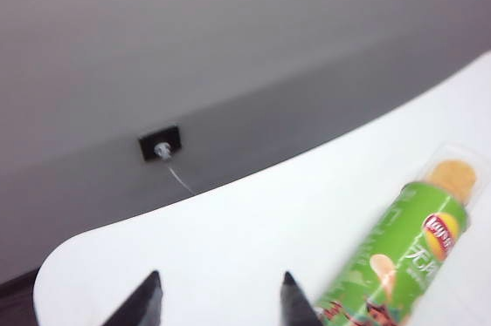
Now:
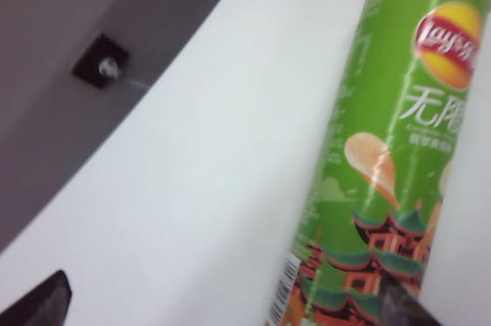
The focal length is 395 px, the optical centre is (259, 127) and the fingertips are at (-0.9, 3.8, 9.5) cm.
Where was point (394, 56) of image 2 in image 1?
[411, 225]
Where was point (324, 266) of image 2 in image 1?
[340, 314]
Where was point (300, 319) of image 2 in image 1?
out of view
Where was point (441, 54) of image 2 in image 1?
[435, 236]
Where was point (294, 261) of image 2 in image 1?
[318, 309]
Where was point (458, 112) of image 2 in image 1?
[433, 271]
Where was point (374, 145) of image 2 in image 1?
[388, 264]
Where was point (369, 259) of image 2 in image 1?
[366, 321]
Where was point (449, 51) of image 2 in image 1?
[439, 237]
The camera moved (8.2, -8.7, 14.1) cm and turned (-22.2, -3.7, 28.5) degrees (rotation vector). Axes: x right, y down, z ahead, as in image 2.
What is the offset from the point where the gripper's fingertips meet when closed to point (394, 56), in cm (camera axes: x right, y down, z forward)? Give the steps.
In image 1: (411, 225)
Lens distortion: small
Corrected for the turn = (411, 225) rotated by (22.2, 3.7, -28.5) degrees = (435, -19)
Shift in y = -19 - 56 = -75 px
Pixels from centre = -19 - 127 = -146 px
Depth = (focal length * move down - pixels from centre * move ahead) / shift = (395 * (-8.7) - (-146) * 14.1) / (-75) = (-3436.5 - (-2058.6)) / (-75) = -1377.9 / (-75) = 18.4 cm
Right of the camera = (x - centre x) * depth / focal length = (394 - 259) * 18.4 / 395 = 6.3 cm
Down from the camera = (y - centre y) * depth / focal length = (56 - 127) * 18.4 / 395 = -3.3 cm
From the fingertips = (right, down, depth) - fingertips = (6.3, -3.3, 18.4) - (-0.9, 3.8, 9.5) = (7.2, -7.1, 8.9) cm
If I closed now, would that point be between the fingertips? no
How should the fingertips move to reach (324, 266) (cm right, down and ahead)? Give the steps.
In image 1: (340, 314)
Lens distortion: small
Corrected for the turn = (340, 314) rotated by (22.2, 3.7, -28.5) degrees = (398, 94)
Shift in y = 94 - 266 = -172 px
Pixels from centre = 94 - 127 = -33 px
Depth = (focal length * move down - pixels from centre * move ahead) / shift = (395 * (-8.7) - (-33) * 14.1) / (-172) = (-3436.5 - (-465.3)) / (-172) = -2971.2 / (-172) = 17.3 cm
Right of the camera = (x - centre x) * depth / focal length = (324 - 259) * 17.3 / 395 = 2.8 cm
Down from the camera = (y - centre y) * depth / focal length = (266 - 127) * 17.3 / 395 = 6.1 cm
From the fingertips = (right, down, depth) - fingertips = (2.8, 6.1, 17.3) - (-0.9, 3.8, 9.5) = (3.7, 2.3, 7.8) cm
If I closed now, would that point be between the fingertips? no
